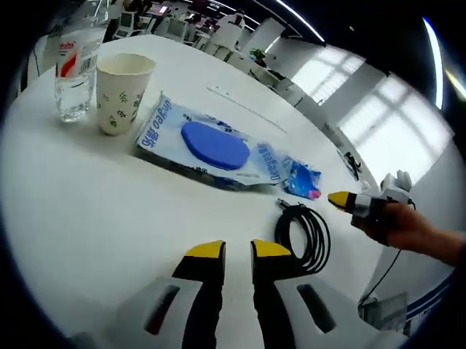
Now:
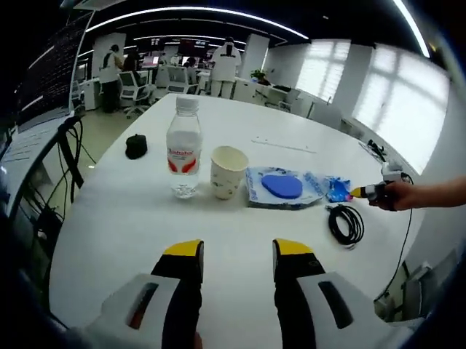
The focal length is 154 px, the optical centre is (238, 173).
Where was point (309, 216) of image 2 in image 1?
[243, 206]
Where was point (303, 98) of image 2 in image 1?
[293, 91]
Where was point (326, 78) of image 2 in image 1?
[325, 82]
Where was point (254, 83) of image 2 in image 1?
[250, 61]
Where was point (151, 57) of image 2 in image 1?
[160, 6]
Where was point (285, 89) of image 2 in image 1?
[279, 77]
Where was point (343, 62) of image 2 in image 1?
[348, 75]
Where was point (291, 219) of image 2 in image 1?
[204, 203]
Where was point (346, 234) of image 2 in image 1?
[300, 255]
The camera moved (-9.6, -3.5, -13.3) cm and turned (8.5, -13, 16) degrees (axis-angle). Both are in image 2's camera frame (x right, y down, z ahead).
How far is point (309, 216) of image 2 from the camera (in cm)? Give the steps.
In image 1: (243, 206)
Lens distortion: too large to triangulate
Depth by eye ≈ 30.8 cm
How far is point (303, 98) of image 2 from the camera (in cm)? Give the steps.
In image 1: (293, 91)
Lens distortion: too large to triangulate
Depth by eye ≈ 305.7 cm
